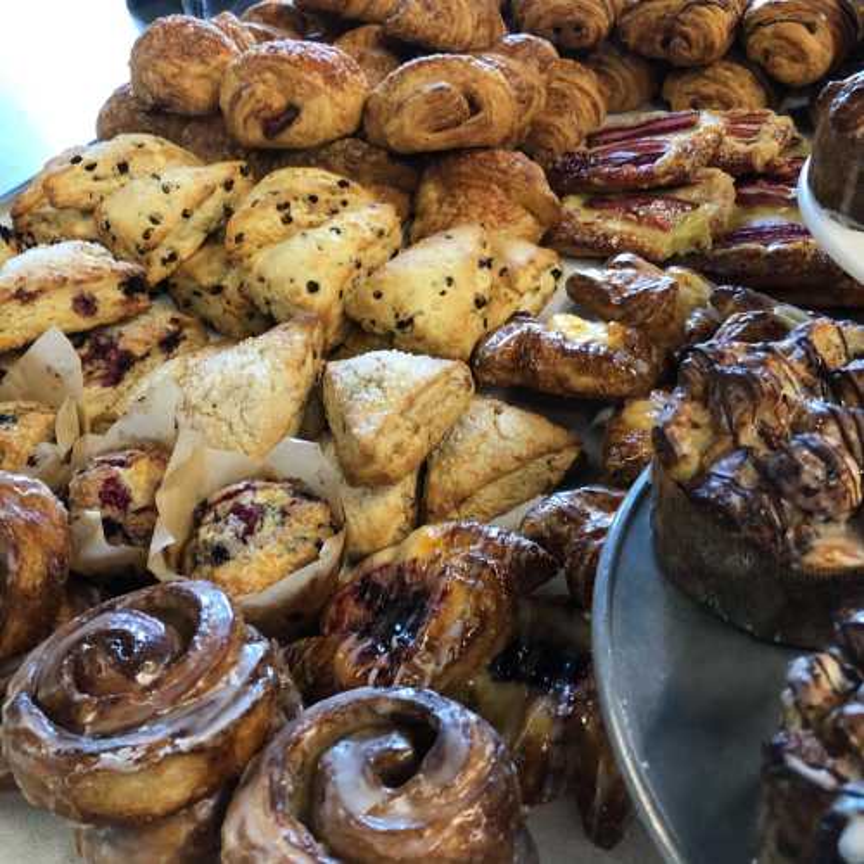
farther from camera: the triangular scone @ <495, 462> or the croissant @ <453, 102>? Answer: croissant
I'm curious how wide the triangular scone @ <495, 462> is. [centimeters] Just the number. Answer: 8.8
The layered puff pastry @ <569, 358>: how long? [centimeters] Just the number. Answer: 10.8
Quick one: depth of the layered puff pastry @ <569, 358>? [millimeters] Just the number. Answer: 945
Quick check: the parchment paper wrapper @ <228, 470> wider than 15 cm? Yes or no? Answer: no
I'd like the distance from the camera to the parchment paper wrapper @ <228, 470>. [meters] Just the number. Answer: 0.874
